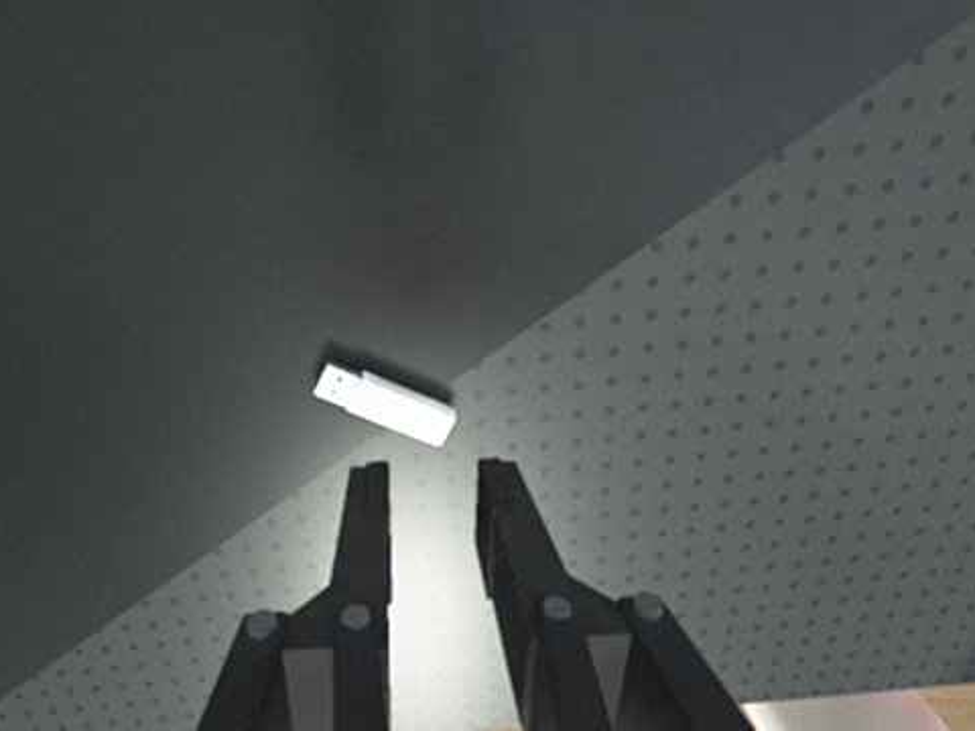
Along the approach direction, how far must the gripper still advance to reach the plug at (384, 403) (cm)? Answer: 6.3cm
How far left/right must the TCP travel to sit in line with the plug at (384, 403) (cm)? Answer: 1.2cm left
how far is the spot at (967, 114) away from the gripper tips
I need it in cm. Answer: 19.7cm
